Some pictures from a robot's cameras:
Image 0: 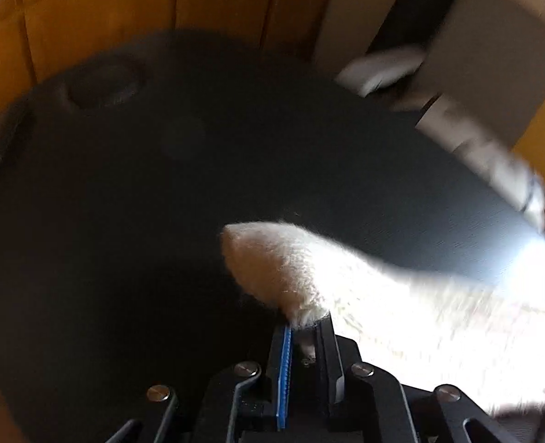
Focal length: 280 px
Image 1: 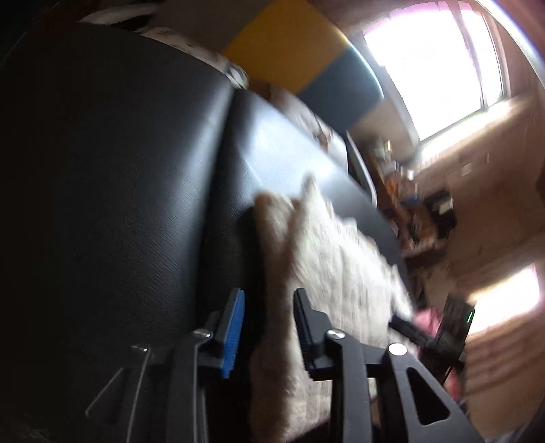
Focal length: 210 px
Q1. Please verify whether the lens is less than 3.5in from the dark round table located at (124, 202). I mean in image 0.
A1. no

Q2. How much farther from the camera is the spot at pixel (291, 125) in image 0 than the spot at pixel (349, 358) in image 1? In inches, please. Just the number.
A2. 9.0

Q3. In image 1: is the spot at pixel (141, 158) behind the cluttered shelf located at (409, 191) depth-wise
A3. no

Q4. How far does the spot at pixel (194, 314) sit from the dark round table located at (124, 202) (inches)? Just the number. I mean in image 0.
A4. 4.2

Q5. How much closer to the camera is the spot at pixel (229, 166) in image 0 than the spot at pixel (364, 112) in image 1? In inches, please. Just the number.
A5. 26.4

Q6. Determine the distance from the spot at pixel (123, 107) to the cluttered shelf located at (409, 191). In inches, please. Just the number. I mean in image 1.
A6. 78.0

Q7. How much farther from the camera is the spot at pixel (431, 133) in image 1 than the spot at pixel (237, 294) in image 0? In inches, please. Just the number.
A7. 45.1

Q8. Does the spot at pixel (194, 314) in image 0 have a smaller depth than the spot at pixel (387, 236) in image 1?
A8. yes

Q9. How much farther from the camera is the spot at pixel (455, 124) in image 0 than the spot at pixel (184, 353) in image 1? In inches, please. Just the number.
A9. 19.8

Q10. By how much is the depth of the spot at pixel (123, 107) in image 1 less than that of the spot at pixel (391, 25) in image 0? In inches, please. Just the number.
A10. 23.7

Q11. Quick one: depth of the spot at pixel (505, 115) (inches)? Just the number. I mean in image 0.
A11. 23.4

